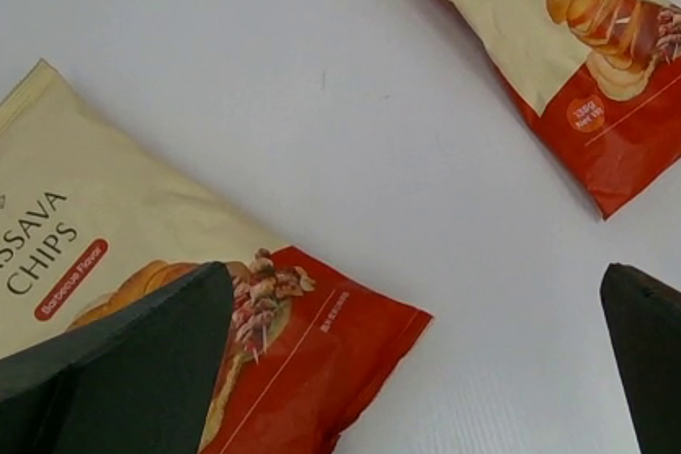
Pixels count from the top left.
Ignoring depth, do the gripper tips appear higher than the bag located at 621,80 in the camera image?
no
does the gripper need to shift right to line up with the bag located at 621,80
yes
